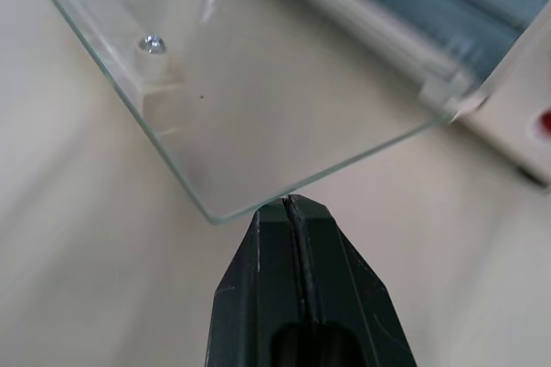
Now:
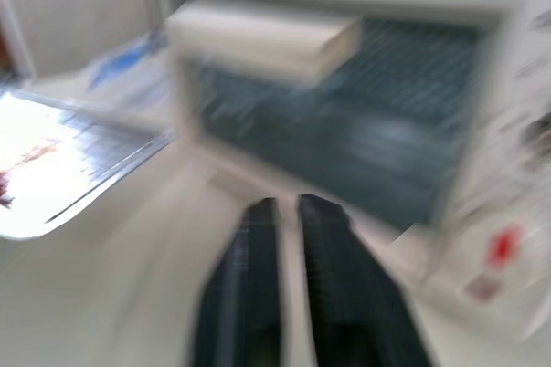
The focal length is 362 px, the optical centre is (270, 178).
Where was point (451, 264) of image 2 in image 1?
[473, 114]
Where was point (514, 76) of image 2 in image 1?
out of view
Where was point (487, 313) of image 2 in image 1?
[489, 182]
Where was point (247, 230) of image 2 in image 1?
on the gripper
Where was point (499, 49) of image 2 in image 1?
out of view
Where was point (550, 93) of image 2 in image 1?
out of view
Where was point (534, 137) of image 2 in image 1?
out of view
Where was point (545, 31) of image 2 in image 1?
out of view
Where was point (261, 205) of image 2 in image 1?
on the gripper
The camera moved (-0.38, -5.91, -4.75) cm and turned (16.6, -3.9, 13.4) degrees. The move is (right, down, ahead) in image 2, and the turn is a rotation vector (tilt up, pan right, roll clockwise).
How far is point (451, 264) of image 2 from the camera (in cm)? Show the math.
Match in image 1: (473, 114)
Lens distortion: small
Corrected for the turn = (473, 114) rotated by (-16.6, 3.9, -13.4) degrees = (492, 170)
Parallax in y = 170 - 264 = -94 px
Pixels from centre = 170 - 178 = -8 px
Depth = (focal length * move down - pixels from centre * move ahead) / parallax = (362 * (-5.91) - (-8) * (-4.75)) / (-94) = (-2139.42 - 38) / (-94) = -2177.42 / (-94) = 23.2 cm
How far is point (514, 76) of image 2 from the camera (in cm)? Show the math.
Match in image 1: out of view, so can't triangulate
Estimated depth ≈ 16.3 cm
